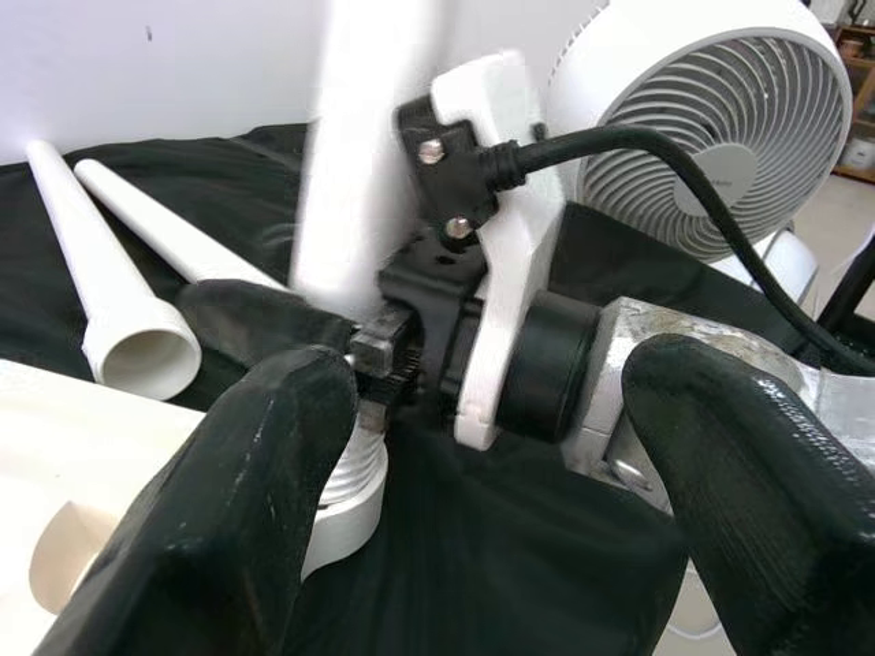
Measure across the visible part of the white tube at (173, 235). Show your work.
Physical size ≈ 3.4 cm
Edge pixels: (160, 256), (184, 220)
Size in pixels = √((184 − 160)² + (256 − 220)²) = 43 px
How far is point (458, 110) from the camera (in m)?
0.130
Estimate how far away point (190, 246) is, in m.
0.394
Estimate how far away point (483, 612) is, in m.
0.238
